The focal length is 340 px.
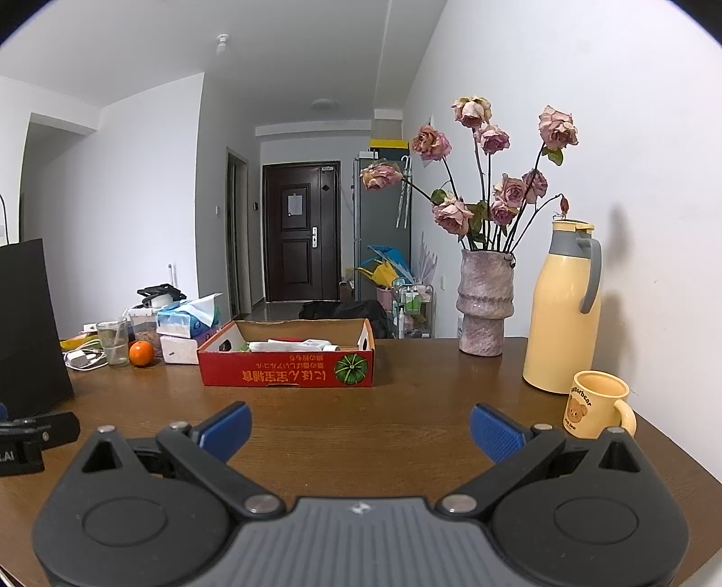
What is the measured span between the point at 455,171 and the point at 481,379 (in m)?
1.448

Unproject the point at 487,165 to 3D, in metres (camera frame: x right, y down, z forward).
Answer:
(0.536, -0.693, 1.262)

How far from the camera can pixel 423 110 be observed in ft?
7.523

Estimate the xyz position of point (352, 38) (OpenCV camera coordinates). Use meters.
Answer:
(-0.083, -2.352, 1.994)

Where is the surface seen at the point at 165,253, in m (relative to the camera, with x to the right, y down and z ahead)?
(-1.833, -0.671, 2.689)

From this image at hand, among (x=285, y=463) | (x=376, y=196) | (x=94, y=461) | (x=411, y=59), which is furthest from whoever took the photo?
(x=376, y=196)

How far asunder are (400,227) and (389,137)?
4.286 feet

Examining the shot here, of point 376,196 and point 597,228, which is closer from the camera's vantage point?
point 597,228

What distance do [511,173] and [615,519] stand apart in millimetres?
1253

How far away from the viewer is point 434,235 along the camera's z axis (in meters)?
2.325

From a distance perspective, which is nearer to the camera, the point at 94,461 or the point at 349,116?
the point at 94,461

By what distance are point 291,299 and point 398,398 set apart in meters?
4.695

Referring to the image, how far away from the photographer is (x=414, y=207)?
2970 millimetres

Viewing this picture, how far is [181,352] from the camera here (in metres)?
0.682

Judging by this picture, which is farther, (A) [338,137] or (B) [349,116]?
(A) [338,137]

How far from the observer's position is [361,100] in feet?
11.232

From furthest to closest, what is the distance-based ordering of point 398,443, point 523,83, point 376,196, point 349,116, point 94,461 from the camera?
point 349,116
point 376,196
point 523,83
point 398,443
point 94,461

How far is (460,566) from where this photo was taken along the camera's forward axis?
0.040 metres

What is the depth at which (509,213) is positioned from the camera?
22.67 inches

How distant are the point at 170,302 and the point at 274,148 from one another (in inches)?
181.02

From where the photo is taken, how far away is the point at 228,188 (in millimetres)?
3550

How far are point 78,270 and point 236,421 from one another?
13.171ft

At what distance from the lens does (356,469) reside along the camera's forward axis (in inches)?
14.99
